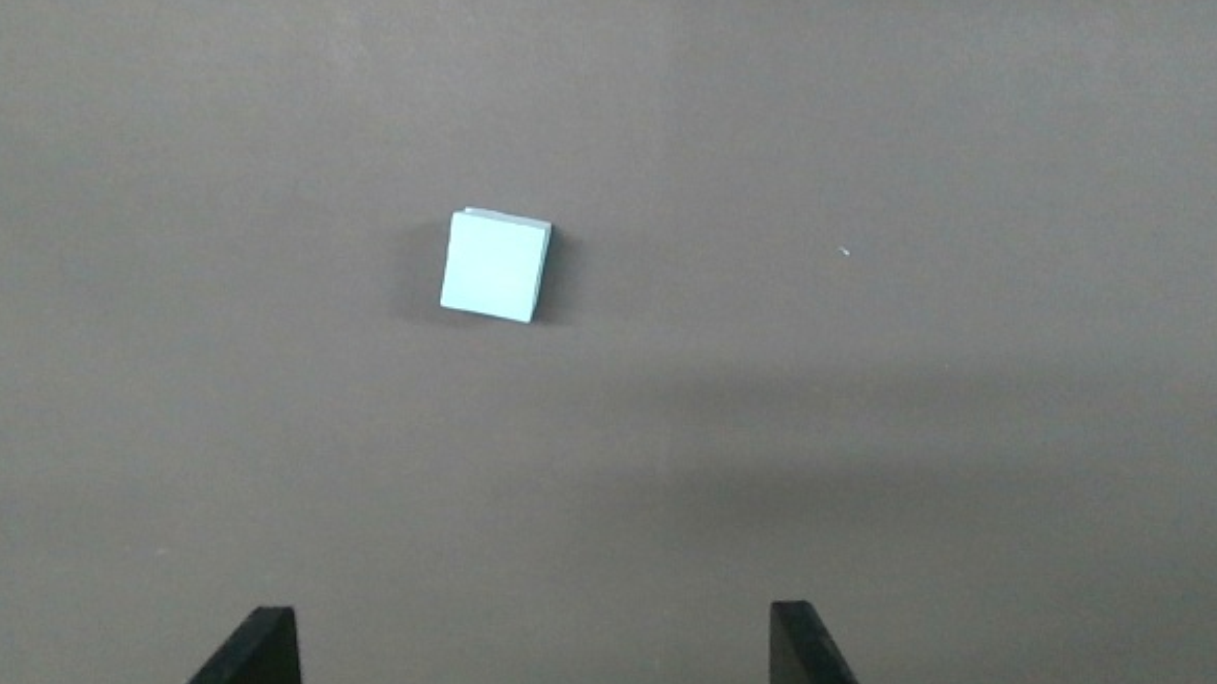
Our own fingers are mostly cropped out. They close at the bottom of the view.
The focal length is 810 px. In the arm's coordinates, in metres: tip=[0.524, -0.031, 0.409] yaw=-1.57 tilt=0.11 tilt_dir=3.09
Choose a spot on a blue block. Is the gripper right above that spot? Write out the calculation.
Blue block: pixel (495, 249)
Going straight down, the gripper lands at: (577, 323)
Gap right in the picture ≈ -0.047 m
Gap up in the picture ≈ 0.057 m
Picture right, in the arm's axes = (cos(yaw), sin(yaw)) = (cos(-1.57), sin(-1.57)) = (0.001, -1.000)
Picture up, in the arm's axes = (-sin(yaw), cos(yaw)) = (1.000, 0.001)
Move = gap right * picture right + gap up * picture up = -0.047 * (0.001, -1.000) + 0.057 * (1.000, 0.001) = (0.057, 0.047) m
New position = tip + move = (0.524, -0.031) + (0.057, 0.047) = (0.581, 0.016) m
Distance to move = sqrt(0.057^2 + 0.047^2) = 0.074 m
Lined up (within 0.02 m)? 0.074 >= 0.02, so no
